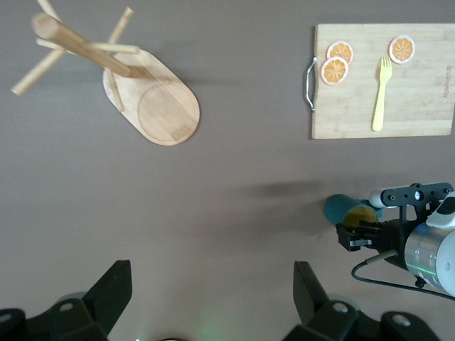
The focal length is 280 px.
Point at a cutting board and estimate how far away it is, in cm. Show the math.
Location: (421, 87)
Edge pixels: (383, 24), (383, 136)
Size in pixels = 136 - 24 = 112 px
Real size ≈ 23.7 cm
Depth = focal length · real size / size in pixels = 280 · 23.7 / 112 = 59.2 cm
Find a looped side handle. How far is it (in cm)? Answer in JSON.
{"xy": [315, 60], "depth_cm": 58.0}
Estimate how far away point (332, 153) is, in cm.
63.7
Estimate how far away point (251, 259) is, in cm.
67.3
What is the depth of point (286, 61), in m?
0.587
